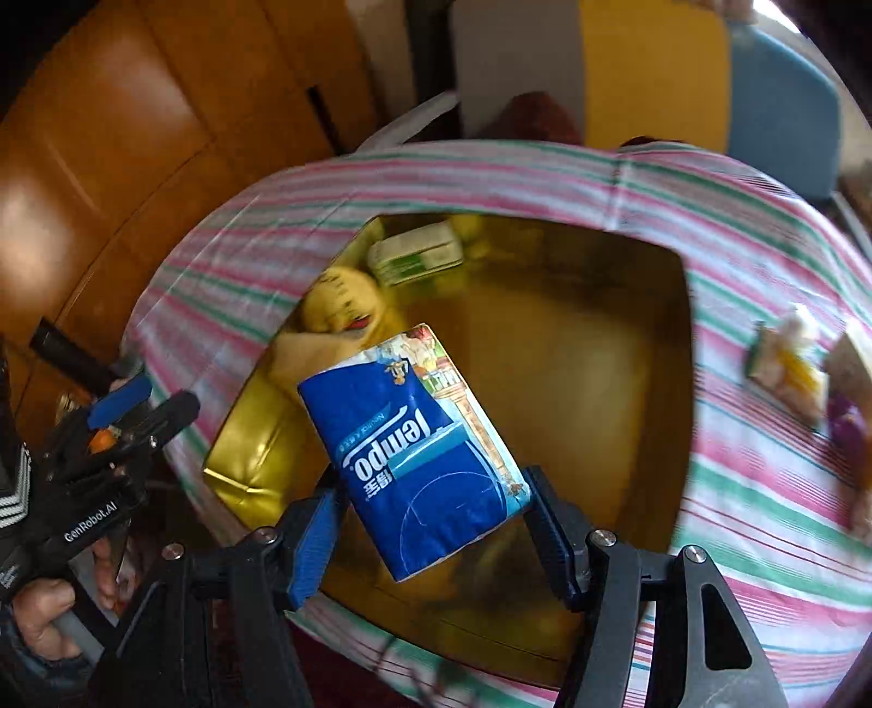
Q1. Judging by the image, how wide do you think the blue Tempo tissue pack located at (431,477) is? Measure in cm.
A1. Best guess: 4.7 cm.

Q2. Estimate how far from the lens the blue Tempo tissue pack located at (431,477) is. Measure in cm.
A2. I'd say 9.1 cm.

